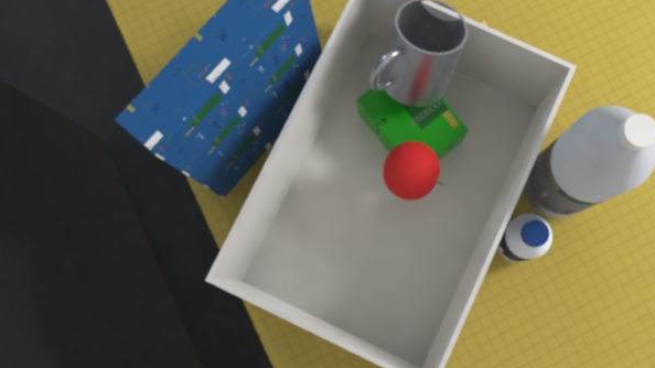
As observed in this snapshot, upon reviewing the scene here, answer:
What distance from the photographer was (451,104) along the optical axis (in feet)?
3.086

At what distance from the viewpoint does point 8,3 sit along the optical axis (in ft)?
5.511

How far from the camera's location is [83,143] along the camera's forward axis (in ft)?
4.781

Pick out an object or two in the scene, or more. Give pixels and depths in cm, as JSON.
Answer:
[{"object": "bottle", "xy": [593, 161], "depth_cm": 66.5}, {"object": "mug", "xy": [415, 65], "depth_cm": 77.2}, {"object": "box", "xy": [231, 83], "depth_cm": 68.4}]

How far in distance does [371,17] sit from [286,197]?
25.7 centimetres

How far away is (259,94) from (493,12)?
0.378 metres

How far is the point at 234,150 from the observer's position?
838mm

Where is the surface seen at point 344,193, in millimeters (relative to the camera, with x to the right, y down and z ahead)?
(22, 12, 933)

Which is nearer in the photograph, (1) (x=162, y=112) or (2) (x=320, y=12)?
(1) (x=162, y=112)

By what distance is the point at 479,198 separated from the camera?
91.9 cm

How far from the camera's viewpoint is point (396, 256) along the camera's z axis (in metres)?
0.915

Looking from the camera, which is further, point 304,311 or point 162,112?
point 304,311

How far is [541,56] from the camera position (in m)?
0.774

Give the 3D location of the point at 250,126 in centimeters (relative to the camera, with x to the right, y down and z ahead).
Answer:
(-8.7, -6.6, 82.4)

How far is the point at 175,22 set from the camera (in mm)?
989

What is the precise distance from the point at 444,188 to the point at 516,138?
0.384ft

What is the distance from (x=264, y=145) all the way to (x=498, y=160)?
30.5 cm
